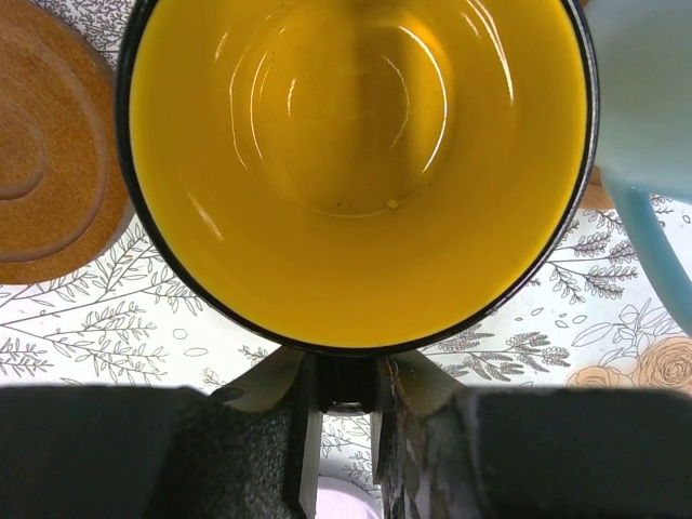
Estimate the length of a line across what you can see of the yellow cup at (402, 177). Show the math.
Real span ~ 8.6 cm
Opposite edges: (127, 177), (586, 177)
Apparent span = 586 - 127 = 459 px
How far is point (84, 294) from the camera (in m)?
0.186
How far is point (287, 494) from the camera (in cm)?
6.5
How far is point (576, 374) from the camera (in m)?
0.206
